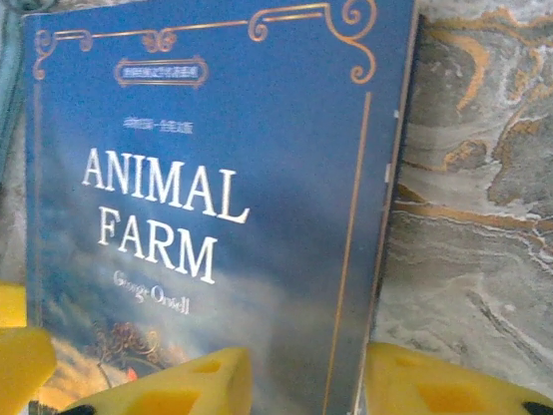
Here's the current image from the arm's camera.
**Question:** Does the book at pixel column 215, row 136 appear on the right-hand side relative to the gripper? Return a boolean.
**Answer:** False

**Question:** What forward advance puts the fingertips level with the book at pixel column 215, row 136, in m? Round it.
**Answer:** 0.03 m.

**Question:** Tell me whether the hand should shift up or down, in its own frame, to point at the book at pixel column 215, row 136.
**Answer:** Up.

